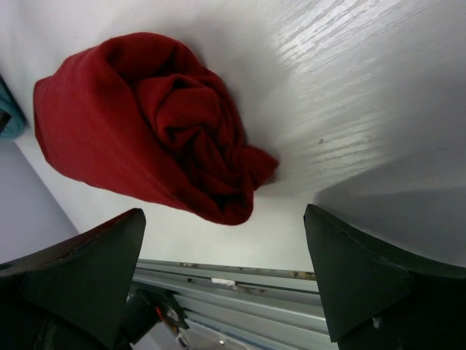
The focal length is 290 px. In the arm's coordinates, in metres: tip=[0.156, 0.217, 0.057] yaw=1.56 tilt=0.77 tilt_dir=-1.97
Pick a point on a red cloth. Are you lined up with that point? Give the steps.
Red cloth: at (138, 122)
Going straight down, the gripper lands at: (224, 214)
Gap right in the image ≈ -0.029 m
Gap up in the image ≈ 0.051 m
Image right, in the arm's axes = (cos(yaw), sin(yaw)) = (cos(1.56), sin(1.56)) = (0.011, 1.000)
Image up, in the arm's axes = (-sin(yaw), cos(yaw)) = (-1.000, 0.011)
Move = gap right × image right + gap up × image up = -0.029 × (0.011, 1.000) + 0.051 × (-1.000, 0.011) = (-0.051, -0.028) m
Goal = tip + move = (0.156, 0.217) + (-0.051, -0.028) = (0.105, 0.189) m
Length of the move = √((-0.051)² + (-0.028)²) = 0.058 m
Lined up (within 0.02 m)? 0.058 ≥ 0.02, so no
